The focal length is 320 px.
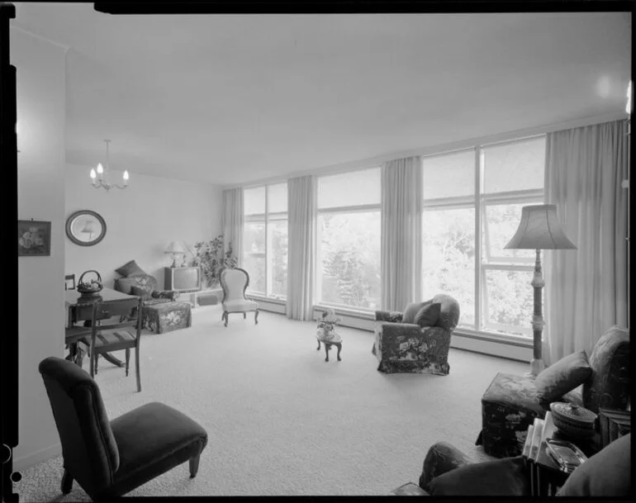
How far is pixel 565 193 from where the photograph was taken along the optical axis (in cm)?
366

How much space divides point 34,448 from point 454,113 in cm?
435

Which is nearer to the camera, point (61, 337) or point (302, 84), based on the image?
point (61, 337)

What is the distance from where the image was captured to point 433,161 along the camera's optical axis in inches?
184

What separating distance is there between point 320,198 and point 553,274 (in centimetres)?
378

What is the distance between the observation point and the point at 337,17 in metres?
1.91

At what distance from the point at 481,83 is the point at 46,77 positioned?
3.19 metres

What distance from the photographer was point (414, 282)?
4.72 metres

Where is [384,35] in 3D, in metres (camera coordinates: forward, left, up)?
(2.07, -0.43, 1.38)

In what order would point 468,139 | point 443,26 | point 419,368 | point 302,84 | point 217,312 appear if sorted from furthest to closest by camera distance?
point 217,312
point 468,139
point 419,368
point 302,84
point 443,26

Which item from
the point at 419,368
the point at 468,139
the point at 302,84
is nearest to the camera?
the point at 302,84

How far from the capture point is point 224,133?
4.01 meters

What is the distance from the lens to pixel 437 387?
3154 millimetres

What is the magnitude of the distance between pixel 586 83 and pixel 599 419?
2619mm

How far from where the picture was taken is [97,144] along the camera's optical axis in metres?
4.46

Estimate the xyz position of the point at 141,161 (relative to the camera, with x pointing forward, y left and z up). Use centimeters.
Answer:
(546, 298, 152)

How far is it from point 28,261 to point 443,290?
448cm

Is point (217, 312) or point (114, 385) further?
point (217, 312)

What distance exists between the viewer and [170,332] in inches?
201

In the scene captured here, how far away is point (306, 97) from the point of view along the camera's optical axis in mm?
2951

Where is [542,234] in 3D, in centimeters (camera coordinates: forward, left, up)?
(273, -190, 14)

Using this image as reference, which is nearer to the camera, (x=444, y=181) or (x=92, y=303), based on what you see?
(x=92, y=303)

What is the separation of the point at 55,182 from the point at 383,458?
2.74 meters
